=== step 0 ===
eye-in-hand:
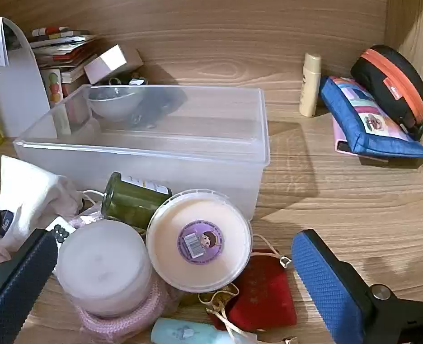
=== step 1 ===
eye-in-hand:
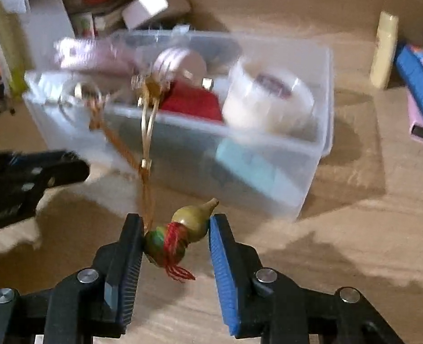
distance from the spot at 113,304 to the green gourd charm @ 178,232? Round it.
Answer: Roughly 5 centimeters.
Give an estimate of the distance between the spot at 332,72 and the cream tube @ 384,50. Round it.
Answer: Roughly 16 centimeters.
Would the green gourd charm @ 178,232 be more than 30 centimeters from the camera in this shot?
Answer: No.
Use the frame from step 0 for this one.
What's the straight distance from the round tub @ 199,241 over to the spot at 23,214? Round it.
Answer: Roughly 16 centimeters.
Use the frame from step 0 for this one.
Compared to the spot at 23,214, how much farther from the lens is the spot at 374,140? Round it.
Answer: Roughly 9 centimeters.
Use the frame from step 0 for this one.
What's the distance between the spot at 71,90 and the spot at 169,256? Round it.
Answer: Roughly 33 centimeters.
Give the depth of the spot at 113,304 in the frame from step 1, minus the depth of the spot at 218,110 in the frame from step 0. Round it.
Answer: -30 centimeters.
